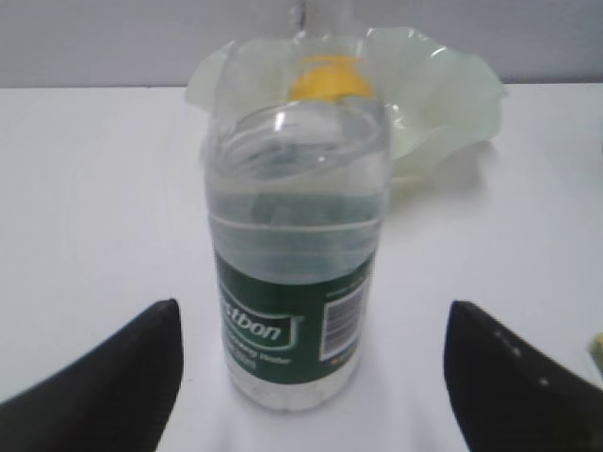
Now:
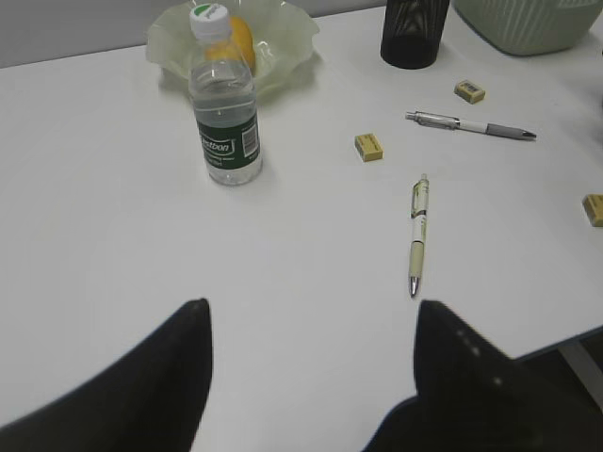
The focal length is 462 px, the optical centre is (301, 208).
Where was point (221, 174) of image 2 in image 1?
[254, 385]
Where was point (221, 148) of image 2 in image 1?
[261, 331]
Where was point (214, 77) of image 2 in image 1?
[279, 133]
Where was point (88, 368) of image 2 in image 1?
out of view
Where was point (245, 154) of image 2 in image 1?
[322, 355]
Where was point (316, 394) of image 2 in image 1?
out of view
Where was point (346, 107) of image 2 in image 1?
[554, 252]
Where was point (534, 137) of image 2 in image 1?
out of view
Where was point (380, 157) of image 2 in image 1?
out of view
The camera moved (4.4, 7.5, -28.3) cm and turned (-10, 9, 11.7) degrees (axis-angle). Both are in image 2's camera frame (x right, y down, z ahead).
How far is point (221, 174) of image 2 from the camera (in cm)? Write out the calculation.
Same point in image 1: (254, 385)
Lens distortion: small
Without the rotation = (254, 385) rotated by (10, -9, -11.7) degrees = (212, 314)
Disparity in y = 314 - 174 = 140 px
Pixels from centre = 314 - 208 = 106 px
Depth = (focal length × move down - pixels from centre × move ahead) / disparity = (462 × 7.5 - 106 × (-28.3)) / 140 = (3465 - (-2999.8)) / 140 = 6464.8 / 140 = 46.2 cm
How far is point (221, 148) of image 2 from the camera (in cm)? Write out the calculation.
Same point in image 1: (261, 331)
Lens distortion: small
Without the rotation = (261, 331) rotated by (10, -9, -11.7) degrees = (207, 263)
Disparity in y = 263 - 148 = 115 px
Pixels from centre = 263 - 208 = 55 px
Depth = (focal length × move down - pixels from centre × move ahead) / disparity = (462 × 7.5 - 55 × (-28.3)) / 115 = (3465 - (-1556.5)) / 115 = 5021.5 / 115 = 43.7 cm
